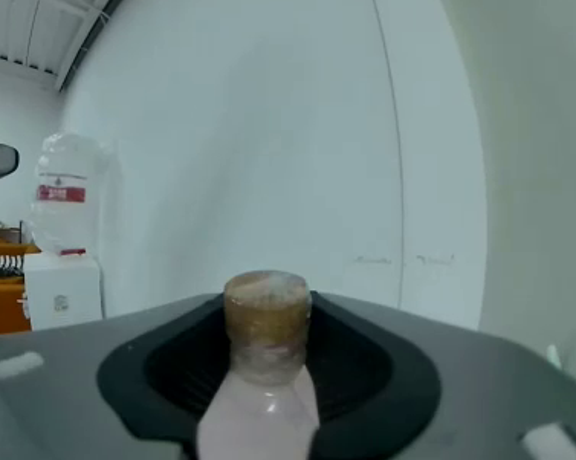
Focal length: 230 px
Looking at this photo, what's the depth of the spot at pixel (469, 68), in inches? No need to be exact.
8 in

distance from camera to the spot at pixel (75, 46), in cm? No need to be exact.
127 cm

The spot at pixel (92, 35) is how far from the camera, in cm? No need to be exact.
125 cm

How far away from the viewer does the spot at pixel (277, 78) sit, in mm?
336 mm

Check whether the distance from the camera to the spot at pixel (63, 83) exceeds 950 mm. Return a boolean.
true

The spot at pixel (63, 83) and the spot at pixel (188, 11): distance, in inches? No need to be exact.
128 in

